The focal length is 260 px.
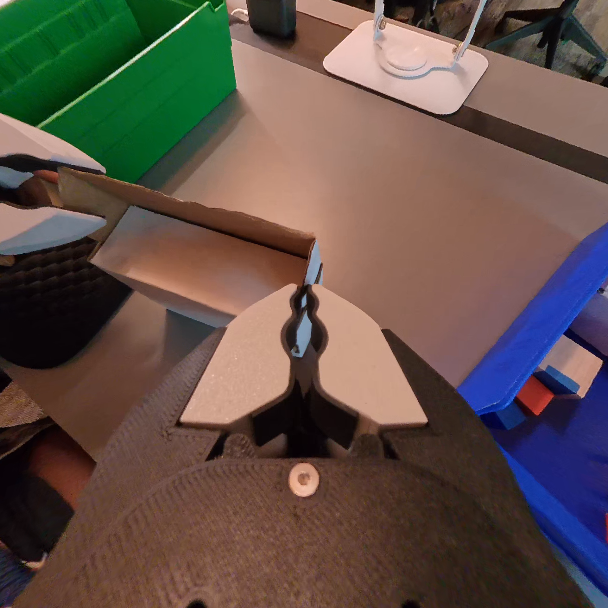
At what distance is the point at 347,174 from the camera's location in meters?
0.333

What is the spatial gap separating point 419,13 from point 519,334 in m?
2.111

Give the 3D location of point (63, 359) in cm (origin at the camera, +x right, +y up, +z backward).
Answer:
(-23.7, -5.5, -25.1)

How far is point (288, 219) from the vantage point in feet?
1.019

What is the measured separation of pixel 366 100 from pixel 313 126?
3.81 inches

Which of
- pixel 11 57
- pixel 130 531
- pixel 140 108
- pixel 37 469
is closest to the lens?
pixel 130 531

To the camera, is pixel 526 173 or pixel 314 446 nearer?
pixel 314 446

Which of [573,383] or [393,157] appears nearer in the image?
[573,383]

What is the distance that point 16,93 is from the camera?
0.334 m

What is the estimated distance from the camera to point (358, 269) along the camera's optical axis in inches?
11.23

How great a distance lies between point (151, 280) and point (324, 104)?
0.379 m

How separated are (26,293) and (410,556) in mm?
377

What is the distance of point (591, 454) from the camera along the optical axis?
21.7 centimetres

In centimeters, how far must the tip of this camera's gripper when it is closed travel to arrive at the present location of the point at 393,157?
29.7

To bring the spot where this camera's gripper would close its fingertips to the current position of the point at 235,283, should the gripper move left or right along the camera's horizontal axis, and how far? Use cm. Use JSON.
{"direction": "left", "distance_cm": 4.3}

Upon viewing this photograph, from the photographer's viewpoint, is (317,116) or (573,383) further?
(317,116)

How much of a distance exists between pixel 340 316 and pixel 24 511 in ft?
0.970

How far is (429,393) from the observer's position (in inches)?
2.83

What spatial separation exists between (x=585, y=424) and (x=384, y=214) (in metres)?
0.275

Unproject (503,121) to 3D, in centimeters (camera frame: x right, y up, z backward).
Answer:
(28.2, 25.9, -36.1)

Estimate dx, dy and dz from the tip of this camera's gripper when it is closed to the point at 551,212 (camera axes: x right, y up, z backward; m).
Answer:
(0.297, 0.102, -0.161)

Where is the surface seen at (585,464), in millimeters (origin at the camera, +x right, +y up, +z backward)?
(237, -135, -214)

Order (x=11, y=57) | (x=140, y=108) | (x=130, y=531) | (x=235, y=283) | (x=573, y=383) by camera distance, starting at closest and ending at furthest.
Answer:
(x=130, y=531), (x=235, y=283), (x=573, y=383), (x=140, y=108), (x=11, y=57)

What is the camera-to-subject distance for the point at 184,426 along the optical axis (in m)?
0.063

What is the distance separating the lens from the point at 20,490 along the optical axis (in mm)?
209

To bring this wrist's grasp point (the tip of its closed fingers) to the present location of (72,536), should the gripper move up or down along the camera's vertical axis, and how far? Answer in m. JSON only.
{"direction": "down", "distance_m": 0.050}

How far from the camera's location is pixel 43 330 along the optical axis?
25.0cm
